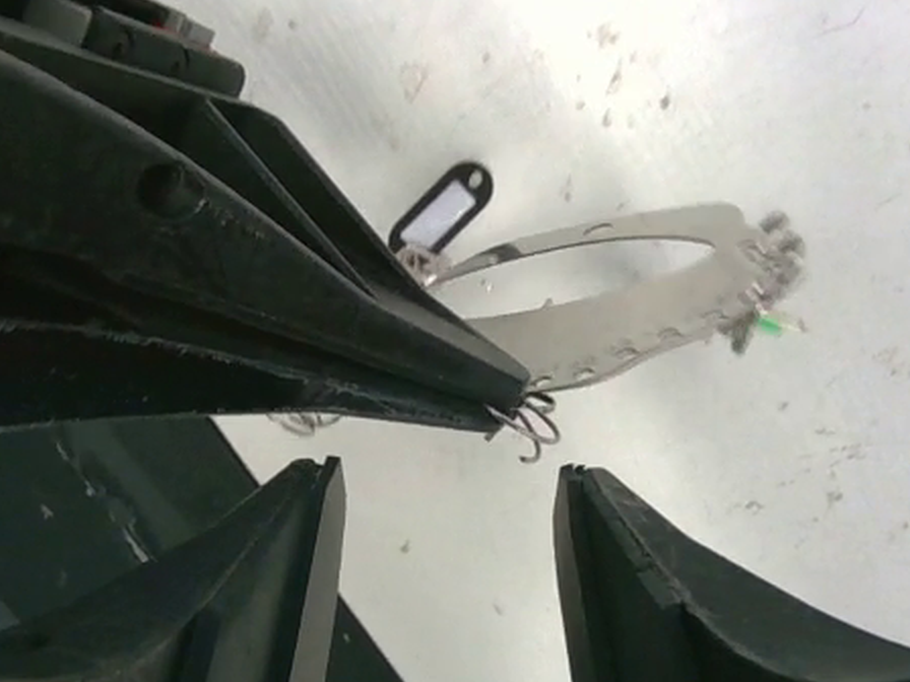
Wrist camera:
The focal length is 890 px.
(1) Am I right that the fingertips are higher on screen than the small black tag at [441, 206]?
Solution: no
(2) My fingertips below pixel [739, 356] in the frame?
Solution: yes
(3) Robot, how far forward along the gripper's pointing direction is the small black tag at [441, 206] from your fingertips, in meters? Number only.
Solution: 0.187
